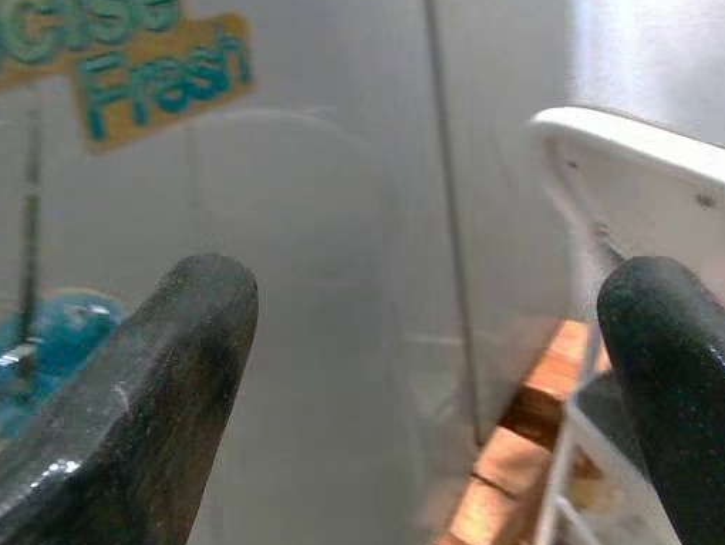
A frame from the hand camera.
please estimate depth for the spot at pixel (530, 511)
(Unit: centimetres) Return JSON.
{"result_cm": 77.6}
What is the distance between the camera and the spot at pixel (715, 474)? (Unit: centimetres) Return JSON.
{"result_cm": 7.0}
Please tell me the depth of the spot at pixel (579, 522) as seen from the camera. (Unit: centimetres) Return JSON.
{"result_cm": 75.1}
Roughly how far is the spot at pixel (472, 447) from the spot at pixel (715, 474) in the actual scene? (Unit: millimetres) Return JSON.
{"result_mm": 776}
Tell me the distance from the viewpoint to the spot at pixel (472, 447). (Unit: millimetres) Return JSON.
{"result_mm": 806}
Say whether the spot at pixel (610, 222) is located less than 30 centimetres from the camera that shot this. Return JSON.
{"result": false}
